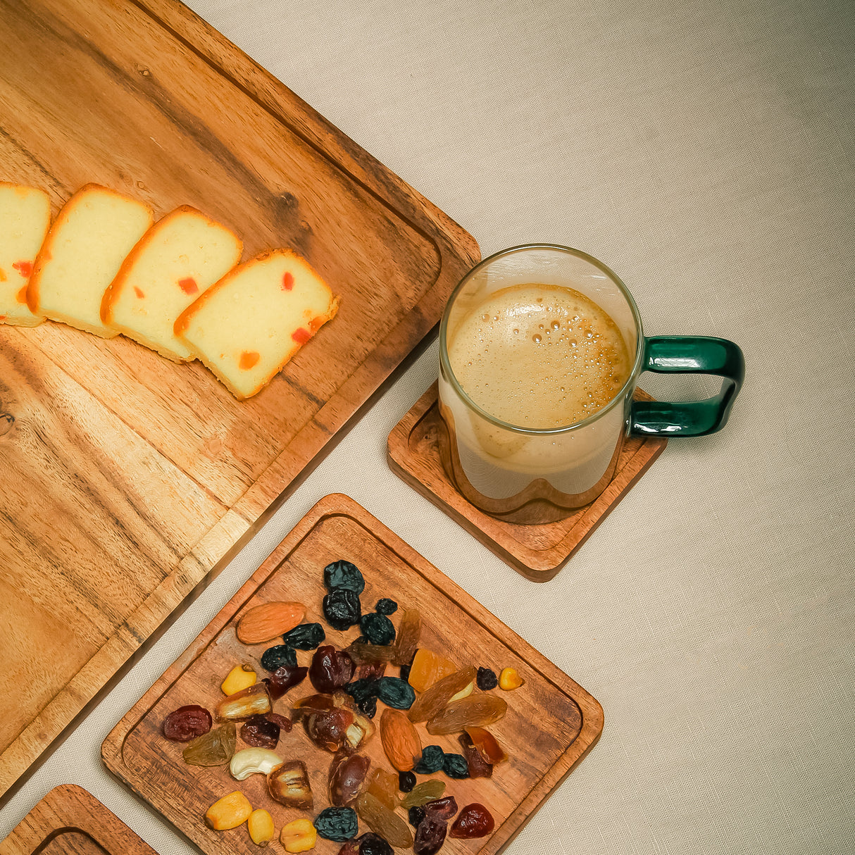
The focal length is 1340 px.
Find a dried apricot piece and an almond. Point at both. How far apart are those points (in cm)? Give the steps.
Dried apricot piece: at (429, 670), depth ≈ 54.6 cm
Almond: at (270, 620), depth ≈ 54.6 cm
Offset in the image plane ≈ 6.8 cm
Depth offset = 54.6 - 54.6 = 0.0 cm
Total distance = √(offset in the image plane² + depth offset²) = √(6.8² + 0.0²) = 6.8 cm
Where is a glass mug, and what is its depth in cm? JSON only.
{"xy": [556, 382], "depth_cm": 51.6}
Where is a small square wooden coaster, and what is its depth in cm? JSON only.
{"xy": [502, 534], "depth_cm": 56.1}
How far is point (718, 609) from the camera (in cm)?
57.8
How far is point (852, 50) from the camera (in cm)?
63.1
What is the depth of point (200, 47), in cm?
60.7
